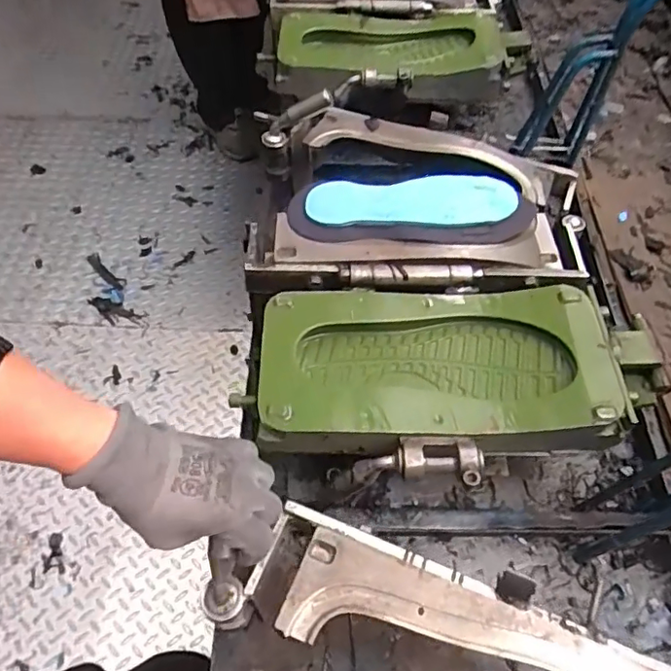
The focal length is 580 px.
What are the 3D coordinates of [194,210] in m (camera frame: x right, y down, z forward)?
(-0.470, -0.415, 1.918)

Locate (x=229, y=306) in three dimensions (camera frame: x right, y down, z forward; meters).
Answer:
(-0.304, -0.083, 1.664)

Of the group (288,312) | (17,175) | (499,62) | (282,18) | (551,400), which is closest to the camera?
(551,400)

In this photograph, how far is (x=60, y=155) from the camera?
203.8cm

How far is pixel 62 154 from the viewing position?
204.3 centimetres

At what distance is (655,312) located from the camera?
0.86 m

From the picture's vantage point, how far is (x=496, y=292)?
2.134 ft

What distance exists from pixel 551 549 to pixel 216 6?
1607 mm

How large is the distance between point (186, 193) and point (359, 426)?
5.297 ft

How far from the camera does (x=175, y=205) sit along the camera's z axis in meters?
1.93

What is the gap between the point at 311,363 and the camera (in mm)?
634

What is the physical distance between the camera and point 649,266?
92.5 centimetres

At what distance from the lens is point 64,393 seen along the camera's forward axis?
0.40 m

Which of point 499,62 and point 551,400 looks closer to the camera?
point 551,400

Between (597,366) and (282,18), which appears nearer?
(597,366)

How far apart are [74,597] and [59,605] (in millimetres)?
31

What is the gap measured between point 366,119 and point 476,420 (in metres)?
0.49

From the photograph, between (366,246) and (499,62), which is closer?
(366,246)

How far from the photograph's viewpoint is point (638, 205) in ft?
3.34

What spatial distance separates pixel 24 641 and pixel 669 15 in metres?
2.19

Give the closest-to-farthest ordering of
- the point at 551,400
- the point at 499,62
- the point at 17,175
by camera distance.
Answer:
1. the point at 551,400
2. the point at 499,62
3. the point at 17,175

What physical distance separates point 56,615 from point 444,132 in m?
1.21

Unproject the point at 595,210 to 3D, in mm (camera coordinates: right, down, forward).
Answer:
(452, -217, 1004)
